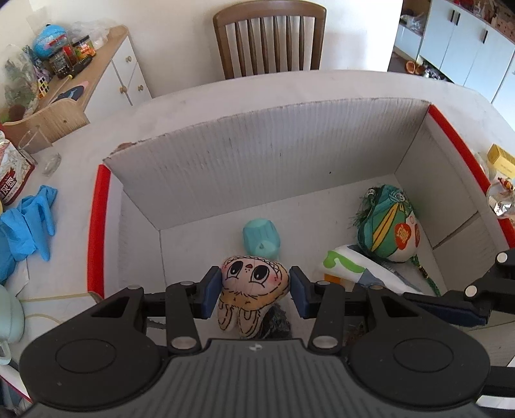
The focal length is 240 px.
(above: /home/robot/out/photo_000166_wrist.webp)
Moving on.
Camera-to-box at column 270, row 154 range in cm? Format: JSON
{"estimate_cm": 18.4}
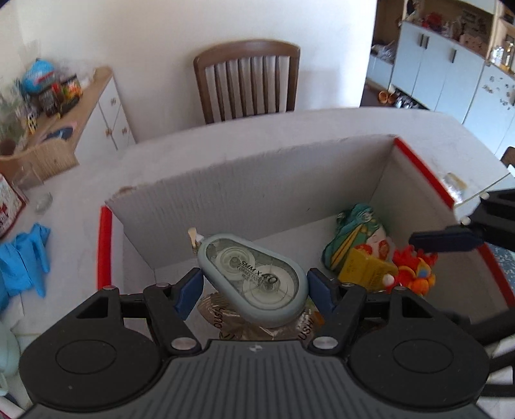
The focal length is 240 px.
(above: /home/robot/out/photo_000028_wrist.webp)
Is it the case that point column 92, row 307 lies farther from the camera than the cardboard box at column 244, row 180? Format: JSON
{"estimate": false}
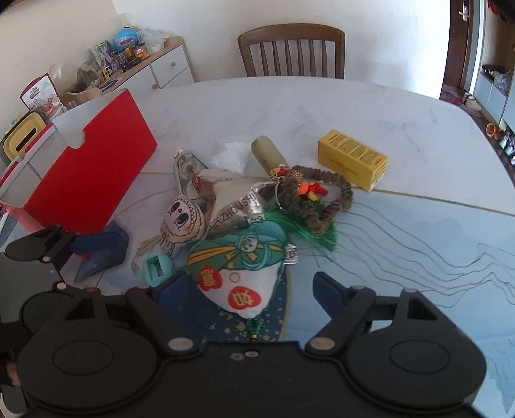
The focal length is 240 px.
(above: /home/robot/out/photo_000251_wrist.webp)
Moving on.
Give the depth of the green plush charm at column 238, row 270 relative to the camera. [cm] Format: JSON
{"estimate_cm": 15.5}
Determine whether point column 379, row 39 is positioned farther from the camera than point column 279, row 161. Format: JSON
{"estimate": true}
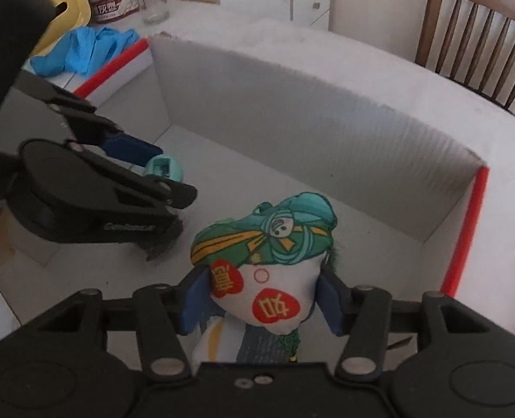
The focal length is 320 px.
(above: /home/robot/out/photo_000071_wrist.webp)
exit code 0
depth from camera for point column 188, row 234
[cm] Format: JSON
{"estimate_cm": 26.2}
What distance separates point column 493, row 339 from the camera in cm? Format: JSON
{"estimate_cm": 5.6}
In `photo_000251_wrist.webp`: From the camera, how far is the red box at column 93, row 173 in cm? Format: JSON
{"estimate_cm": 23.8}
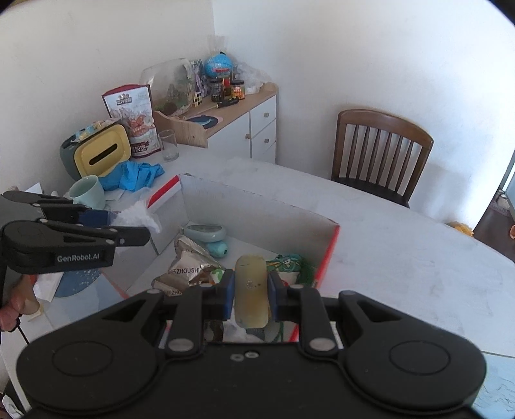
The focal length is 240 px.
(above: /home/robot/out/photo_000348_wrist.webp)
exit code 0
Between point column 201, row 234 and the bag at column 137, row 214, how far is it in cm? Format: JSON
{"estimate_cm": 17.4}
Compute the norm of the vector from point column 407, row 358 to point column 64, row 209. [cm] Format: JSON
{"estimate_cm": 26.2}
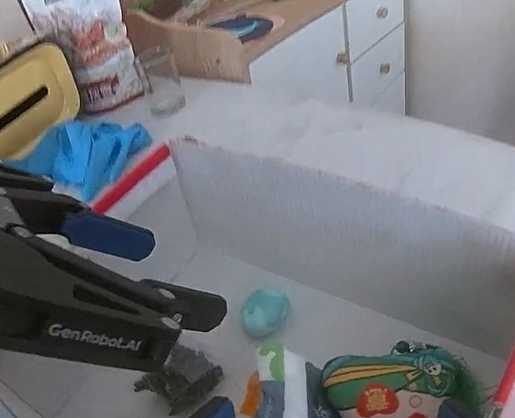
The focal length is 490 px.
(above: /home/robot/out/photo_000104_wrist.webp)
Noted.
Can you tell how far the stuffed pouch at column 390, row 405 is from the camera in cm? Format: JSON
{"estimate_cm": 24.2}
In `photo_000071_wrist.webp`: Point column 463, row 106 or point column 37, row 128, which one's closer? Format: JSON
{"estimate": "point column 37, row 128"}
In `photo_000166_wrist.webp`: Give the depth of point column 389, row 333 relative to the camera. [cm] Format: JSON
{"estimate_cm": 5.6}
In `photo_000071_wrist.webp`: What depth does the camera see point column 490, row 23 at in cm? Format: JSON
{"estimate_cm": 63.2}
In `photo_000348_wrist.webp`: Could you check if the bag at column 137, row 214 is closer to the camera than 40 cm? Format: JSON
{"estimate": true}
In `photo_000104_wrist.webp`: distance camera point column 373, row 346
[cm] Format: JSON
{"estimate_cm": 31.9}
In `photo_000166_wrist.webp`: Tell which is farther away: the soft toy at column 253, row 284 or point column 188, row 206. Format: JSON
{"estimate": "point column 188, row 206"}
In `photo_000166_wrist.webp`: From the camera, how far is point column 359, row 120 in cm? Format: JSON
{"estimate_cm": 16.9}
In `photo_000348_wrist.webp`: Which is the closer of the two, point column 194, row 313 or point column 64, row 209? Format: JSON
{"estimate": "point column 194, row 313"}
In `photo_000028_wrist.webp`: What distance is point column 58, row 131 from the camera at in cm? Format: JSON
{"estimate_cm": 41.8}
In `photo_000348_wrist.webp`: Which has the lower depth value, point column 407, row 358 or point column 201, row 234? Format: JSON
{"estimate": "point column 407, row 358"}
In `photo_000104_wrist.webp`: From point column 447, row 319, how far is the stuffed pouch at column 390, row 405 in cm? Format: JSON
{"estimate_cm": 8.4}
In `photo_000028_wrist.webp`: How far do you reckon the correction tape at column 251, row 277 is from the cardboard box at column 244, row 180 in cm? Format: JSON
{"estimate_cm": 8.3}
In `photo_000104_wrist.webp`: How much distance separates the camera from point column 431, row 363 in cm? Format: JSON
{"estimate_cm": 25.8}
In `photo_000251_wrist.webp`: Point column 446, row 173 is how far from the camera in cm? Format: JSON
{"estimate_cm": 21.7}
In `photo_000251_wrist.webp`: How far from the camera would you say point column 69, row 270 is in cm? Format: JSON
{"estimate_cm": 23.3}
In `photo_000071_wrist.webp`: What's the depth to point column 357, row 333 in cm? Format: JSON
{"estimate_cm": 7.1}
